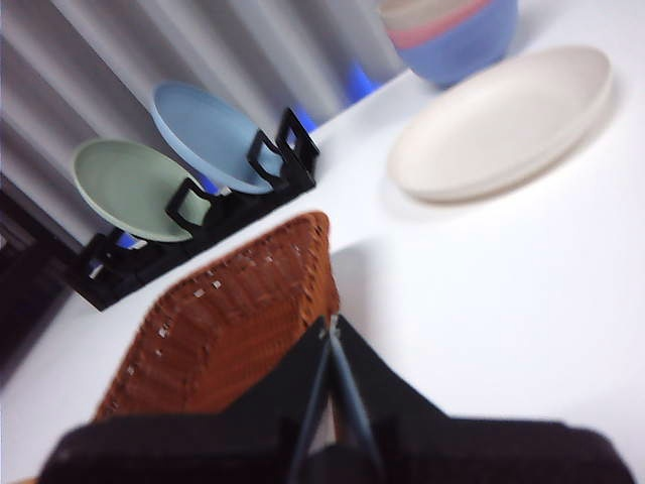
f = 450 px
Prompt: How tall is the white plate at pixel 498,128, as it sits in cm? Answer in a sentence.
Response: I'd say 3.1 centimeters.

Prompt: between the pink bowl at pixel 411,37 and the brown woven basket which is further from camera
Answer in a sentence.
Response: The pink bowl is more distant.

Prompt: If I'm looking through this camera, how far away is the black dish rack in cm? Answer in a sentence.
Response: That's 72.7 centimeters.

